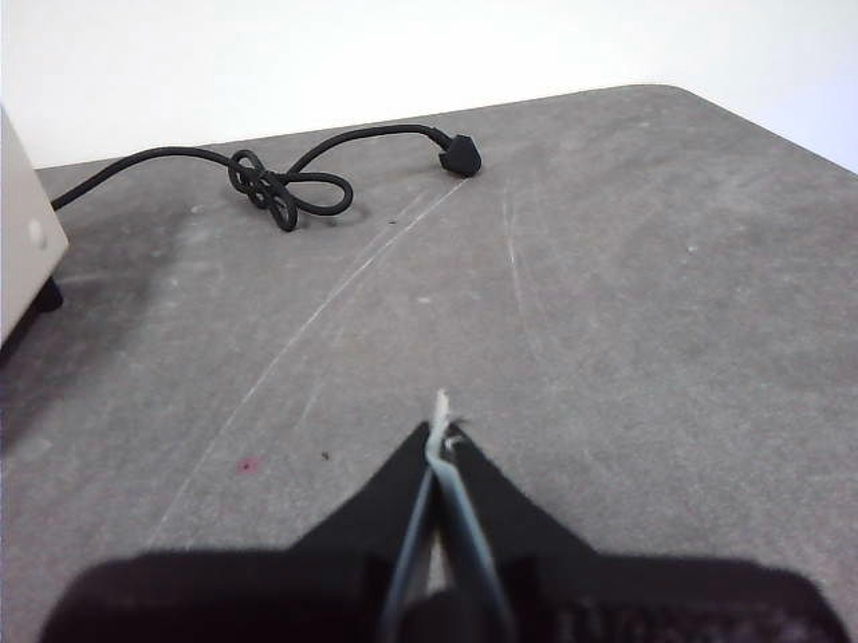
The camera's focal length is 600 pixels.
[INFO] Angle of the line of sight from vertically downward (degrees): 55
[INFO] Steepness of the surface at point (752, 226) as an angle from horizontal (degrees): 0
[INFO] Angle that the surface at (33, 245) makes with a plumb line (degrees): 2
